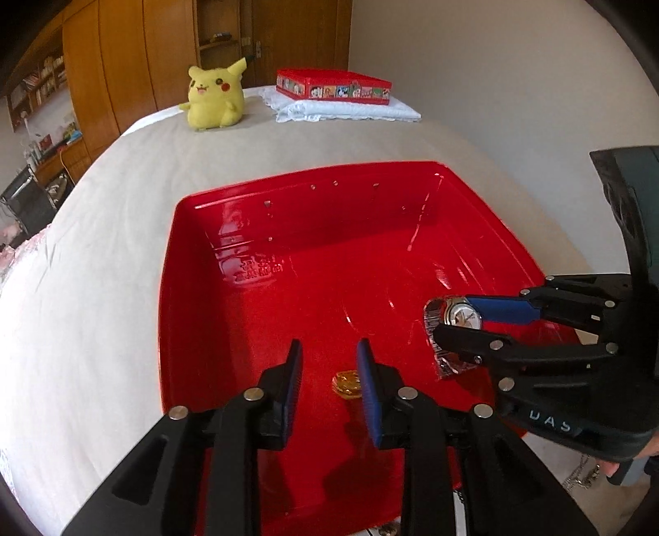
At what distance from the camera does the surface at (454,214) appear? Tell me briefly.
It's roughly 21.9 centimeters from the lens.

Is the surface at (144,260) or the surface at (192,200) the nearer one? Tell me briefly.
the surface at (192,200)

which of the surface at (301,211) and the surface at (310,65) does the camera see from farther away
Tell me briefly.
It's the surface at (310,65).

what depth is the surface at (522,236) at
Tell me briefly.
Roughly 26.9 centimeters from the viewpoint.

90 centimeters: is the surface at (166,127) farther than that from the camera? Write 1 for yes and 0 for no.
0

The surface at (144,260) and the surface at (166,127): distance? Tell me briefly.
About 53.3 centimeters, straight-line.

